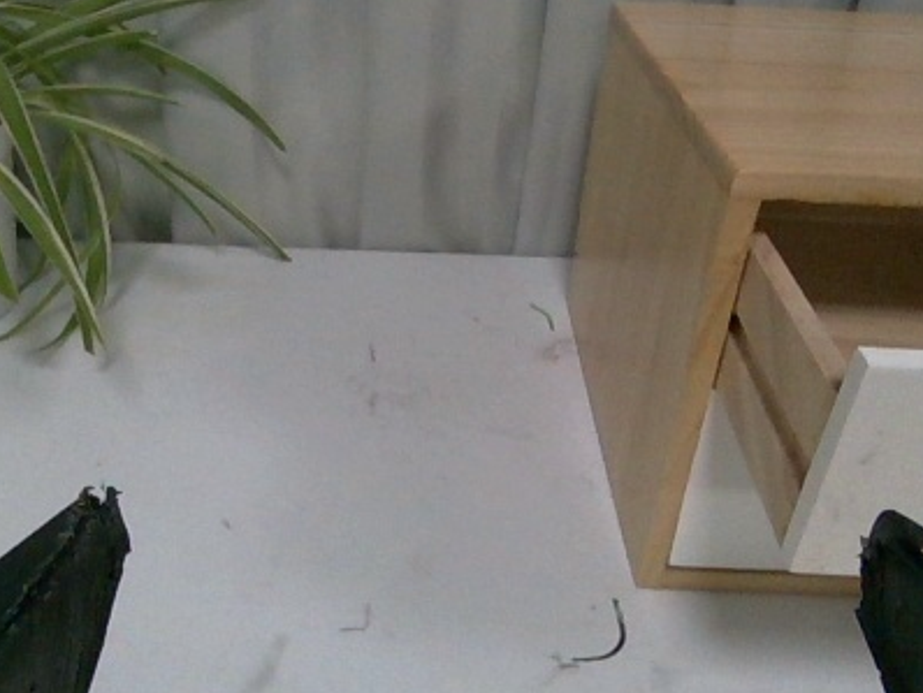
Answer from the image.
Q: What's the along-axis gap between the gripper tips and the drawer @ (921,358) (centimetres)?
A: 12.6 cm
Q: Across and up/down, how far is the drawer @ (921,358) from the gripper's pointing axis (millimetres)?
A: 131 mm to the right / 64 mm down
